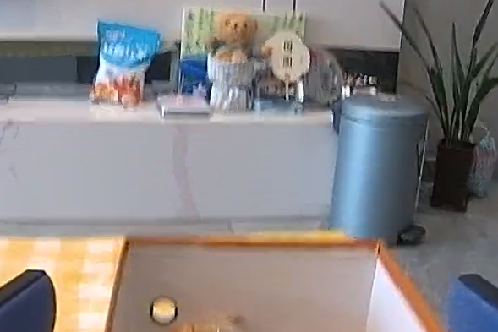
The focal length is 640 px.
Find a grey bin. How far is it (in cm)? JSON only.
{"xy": [383, 128], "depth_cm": 169.0}
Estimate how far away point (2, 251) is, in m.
0.70
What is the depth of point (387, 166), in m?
1.72
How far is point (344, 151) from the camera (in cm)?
177.4
